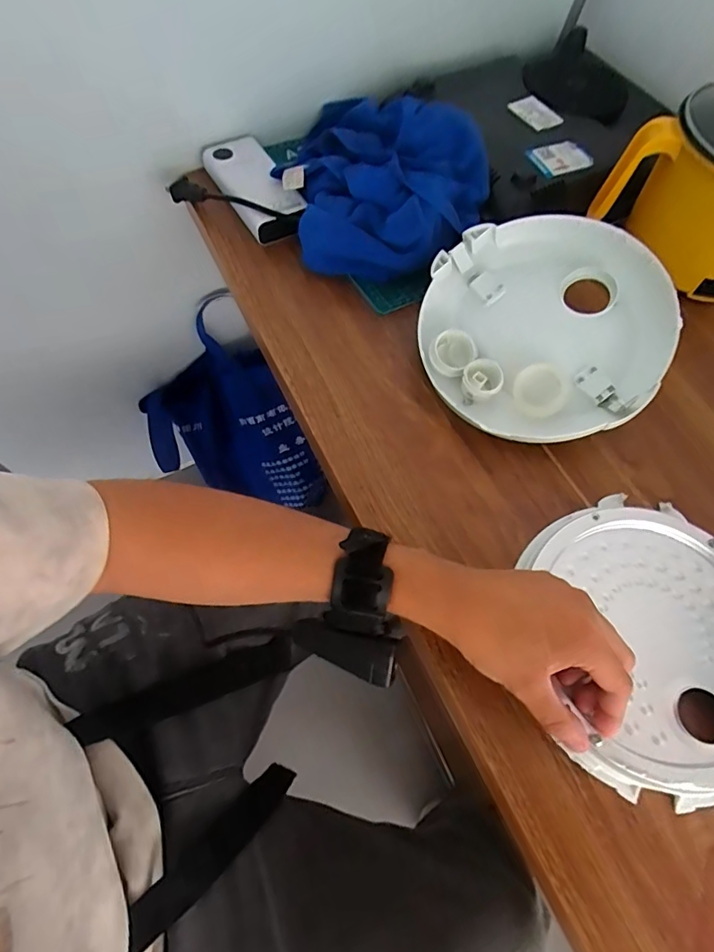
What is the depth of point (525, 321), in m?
0.427
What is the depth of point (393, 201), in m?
0.500
